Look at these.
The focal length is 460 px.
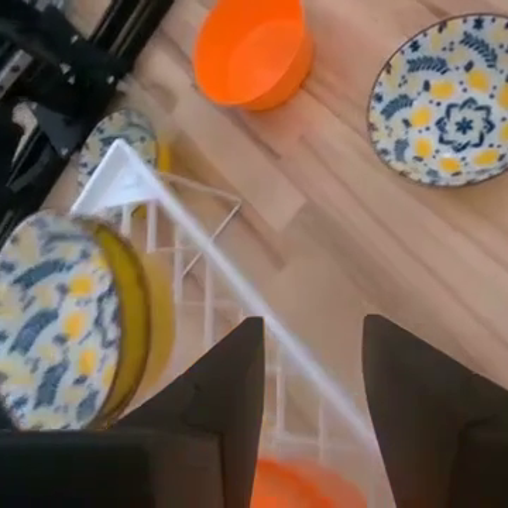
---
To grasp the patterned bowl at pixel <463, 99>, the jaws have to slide right.
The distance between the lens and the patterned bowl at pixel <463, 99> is 34.6 cm.
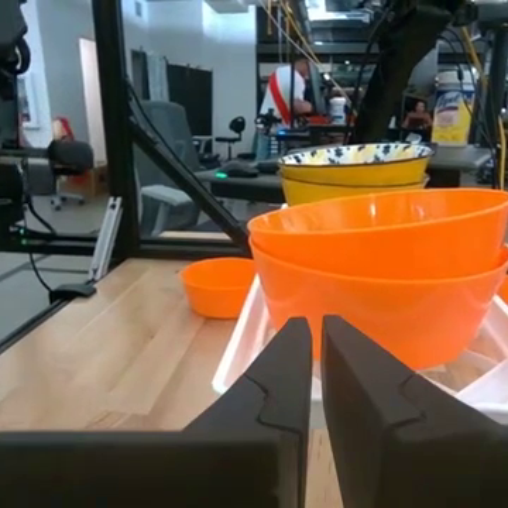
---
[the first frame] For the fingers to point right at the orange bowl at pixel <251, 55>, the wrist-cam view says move up.
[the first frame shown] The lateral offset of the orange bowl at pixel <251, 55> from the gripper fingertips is 3.3 cm left.
